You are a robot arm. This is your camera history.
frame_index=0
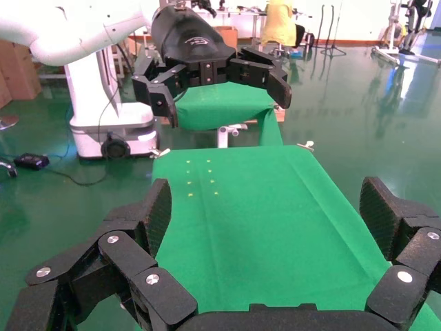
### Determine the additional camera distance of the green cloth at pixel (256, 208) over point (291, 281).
19.5 cm

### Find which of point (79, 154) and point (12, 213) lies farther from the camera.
point (79, 154)

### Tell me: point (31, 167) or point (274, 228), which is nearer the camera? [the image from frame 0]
point (274, 228)

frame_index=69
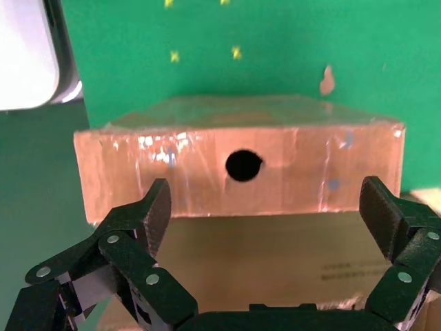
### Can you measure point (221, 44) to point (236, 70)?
3.3 cm

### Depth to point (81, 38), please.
35.8 cm

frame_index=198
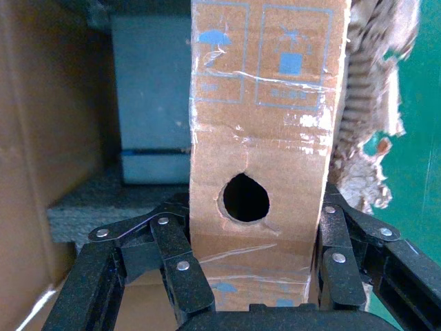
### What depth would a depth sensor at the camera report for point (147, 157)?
38.2 cm

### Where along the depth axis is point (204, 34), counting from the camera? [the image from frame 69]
34.4 cm

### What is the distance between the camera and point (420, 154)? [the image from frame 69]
36.6 cm

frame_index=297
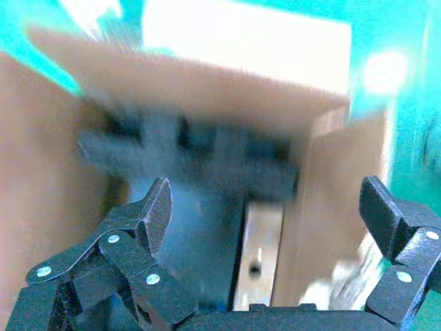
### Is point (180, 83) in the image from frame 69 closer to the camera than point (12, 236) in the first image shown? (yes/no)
yes

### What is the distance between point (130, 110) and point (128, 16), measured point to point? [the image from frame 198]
10.8 cm

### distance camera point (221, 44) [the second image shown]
34.6 cm

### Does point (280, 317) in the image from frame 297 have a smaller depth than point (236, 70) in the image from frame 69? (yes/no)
yes

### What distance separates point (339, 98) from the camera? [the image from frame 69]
35.3 cm

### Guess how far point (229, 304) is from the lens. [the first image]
56.8 cm

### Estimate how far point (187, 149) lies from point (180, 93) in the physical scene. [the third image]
7.0 cm

